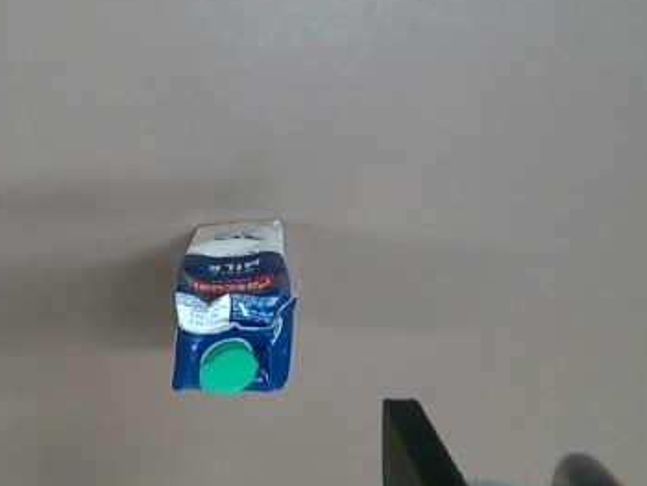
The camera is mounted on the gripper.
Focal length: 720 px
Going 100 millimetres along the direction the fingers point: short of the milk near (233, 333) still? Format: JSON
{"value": true}

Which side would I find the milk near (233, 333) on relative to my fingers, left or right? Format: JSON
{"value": "right"}

